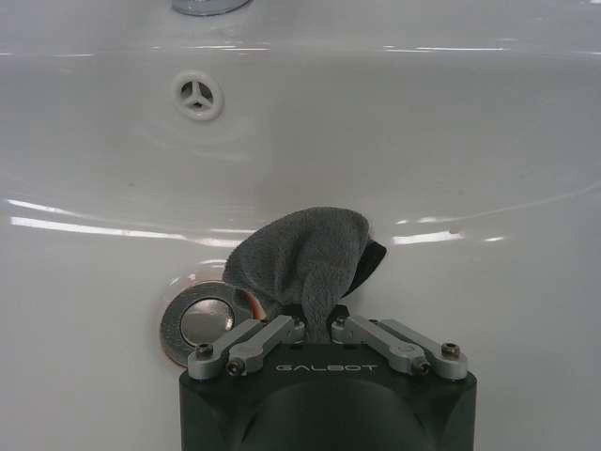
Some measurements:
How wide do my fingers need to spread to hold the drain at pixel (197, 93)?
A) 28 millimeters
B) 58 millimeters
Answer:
A
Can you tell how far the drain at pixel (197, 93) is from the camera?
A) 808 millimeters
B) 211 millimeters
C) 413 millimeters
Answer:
B
